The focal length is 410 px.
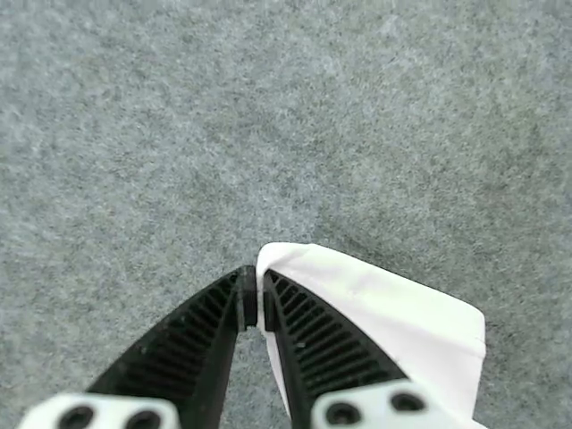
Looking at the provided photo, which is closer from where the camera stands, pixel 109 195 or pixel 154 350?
pixel 154 350

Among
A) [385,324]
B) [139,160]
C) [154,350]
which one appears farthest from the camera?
[139,160]

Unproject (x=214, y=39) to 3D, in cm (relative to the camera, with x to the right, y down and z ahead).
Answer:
(-2.6, -7.0, 16.8)

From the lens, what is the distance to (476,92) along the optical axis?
171 mm

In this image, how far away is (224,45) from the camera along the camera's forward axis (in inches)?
6.62

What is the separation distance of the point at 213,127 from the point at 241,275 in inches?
2.76

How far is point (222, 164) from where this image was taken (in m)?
0.170

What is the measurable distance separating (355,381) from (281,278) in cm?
4.9

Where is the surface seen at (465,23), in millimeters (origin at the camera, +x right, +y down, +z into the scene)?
(78, -78, 170)

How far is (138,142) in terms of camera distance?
0.553ft

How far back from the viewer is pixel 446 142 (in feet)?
0.563

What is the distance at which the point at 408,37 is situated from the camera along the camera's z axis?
170 millimetres

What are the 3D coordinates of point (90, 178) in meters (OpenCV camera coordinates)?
(-0.077, -0.013, 0.169)

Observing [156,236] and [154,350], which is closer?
[154,350]

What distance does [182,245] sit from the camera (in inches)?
6.71

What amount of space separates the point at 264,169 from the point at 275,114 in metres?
0.023

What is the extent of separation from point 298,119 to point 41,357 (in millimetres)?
146

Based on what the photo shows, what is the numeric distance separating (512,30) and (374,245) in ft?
0.351

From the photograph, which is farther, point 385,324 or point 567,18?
point 567,18

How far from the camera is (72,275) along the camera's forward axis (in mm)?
170

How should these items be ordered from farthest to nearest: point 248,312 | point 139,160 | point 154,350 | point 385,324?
point 139,160
point 385,324
point 248,312
point 154,350

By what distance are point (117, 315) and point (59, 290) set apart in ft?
0.085

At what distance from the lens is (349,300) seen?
0.488 ft
